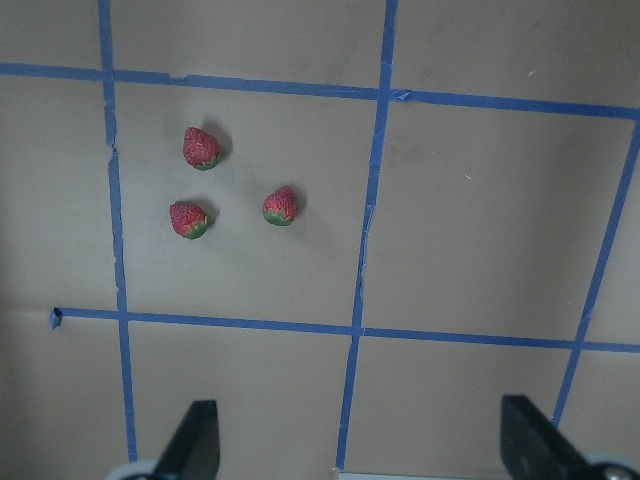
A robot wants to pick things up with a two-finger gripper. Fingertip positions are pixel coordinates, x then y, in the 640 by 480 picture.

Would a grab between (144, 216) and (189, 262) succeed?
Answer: No

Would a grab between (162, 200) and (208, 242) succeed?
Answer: Yes

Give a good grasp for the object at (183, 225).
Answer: [[165, 194], [213, 239]]

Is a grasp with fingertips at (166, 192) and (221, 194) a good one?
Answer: No

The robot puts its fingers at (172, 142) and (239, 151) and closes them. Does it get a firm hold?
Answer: Yes

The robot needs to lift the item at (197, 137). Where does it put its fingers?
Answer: [[177, 144], [234, 152]]

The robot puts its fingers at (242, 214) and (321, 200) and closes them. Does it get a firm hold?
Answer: Yes

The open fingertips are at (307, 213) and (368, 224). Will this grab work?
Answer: No

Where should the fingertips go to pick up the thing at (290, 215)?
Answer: [[254, 196], [306, 214]]

